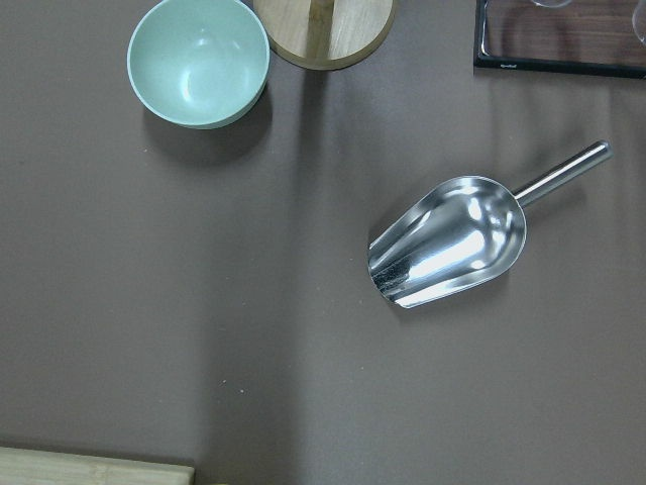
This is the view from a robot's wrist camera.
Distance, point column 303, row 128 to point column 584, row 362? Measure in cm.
roughly 35.6 cm
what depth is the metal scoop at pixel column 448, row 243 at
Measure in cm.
Roughly 43.7 cm from the viewpoint.
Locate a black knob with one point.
There isn't a black knob in this view.
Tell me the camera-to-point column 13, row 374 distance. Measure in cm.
It's about 45.8 cm away.
